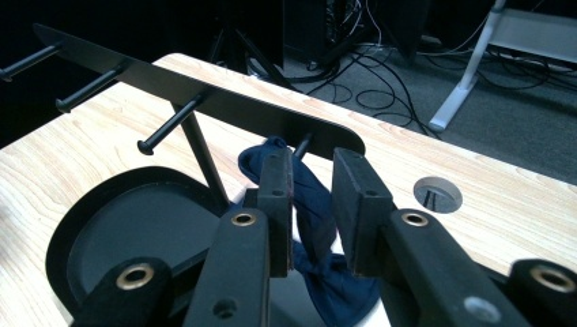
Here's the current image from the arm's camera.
estimated depth of the spot at pixel [464, 66]: 159 cm
the blue cloth at [309, 225] depth value: 11 cm
depth at the spot at pixel [19, 260]: 31 cm
farther from camera (the spot at pixel [399, 180] vs the spot at pixel [320, 17]): the spot at pixel [320, 17]
the spot at pixel [74, 81] compared to the spot at pixel [304, 29], nearer: the spot at pixel [74, 81]
the spot at pixel [384, 245] depth (from camera): 7 cm
spatial distance the spot at pixel [384, 245] to the spot at pixel [399, 180]: 28 cm
